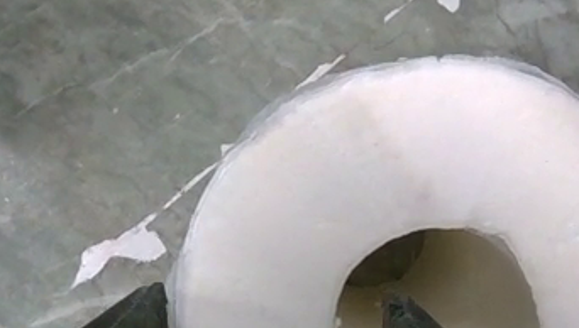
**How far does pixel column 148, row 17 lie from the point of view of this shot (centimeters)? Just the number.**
23.3

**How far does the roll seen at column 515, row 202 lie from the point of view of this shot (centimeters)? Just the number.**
13.9

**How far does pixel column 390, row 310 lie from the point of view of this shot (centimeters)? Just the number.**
12.9

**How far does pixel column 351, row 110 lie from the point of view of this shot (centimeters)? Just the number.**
13.7

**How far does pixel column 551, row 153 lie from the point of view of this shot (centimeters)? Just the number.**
13.8

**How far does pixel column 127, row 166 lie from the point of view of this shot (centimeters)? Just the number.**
23.8

